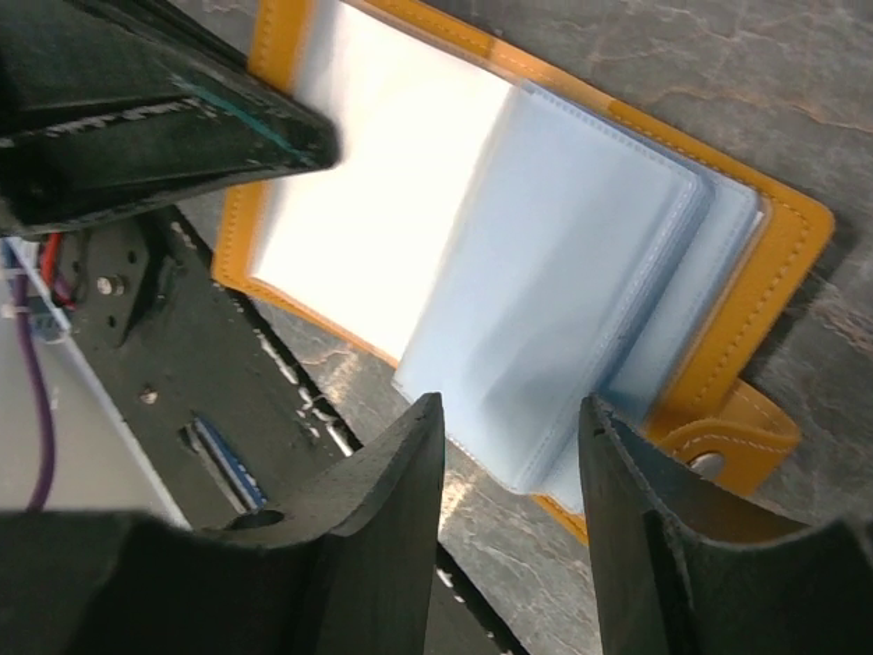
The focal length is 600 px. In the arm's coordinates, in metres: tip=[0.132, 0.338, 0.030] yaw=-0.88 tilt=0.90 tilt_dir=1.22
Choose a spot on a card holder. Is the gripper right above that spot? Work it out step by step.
Card holder: at (583, 208)
Spot straight below the gripper: (526, 398)
Offset right in the picture ≈ 0.015 m
Offset up in the picture ≈ 0.048 m
Picture right, in the arm's axes = (cos(yaw), sin(yaw)) = (cos(-0.88), sin(-0.88)) = (0.637, -0.771)
Picture up, in the arm's axes = (-sin(yaw), cos(yaw)) = (0.771, 0.637)
Move = offset right × picture right + offset up × picture up = 0.015 × (0.637, -0.771) + 0.048 × (0.771, 0.637) = (0.047, 0.019) m
Target = tip + move = (0.132, 0.338) + (0.047, 0.019) = (0.179, 0.357) m
Distance to move = √(0.047² + 0.019²) = 0.051 m
Lined up (within 0.02 m)? 0.051 ≥ 0.02, so no
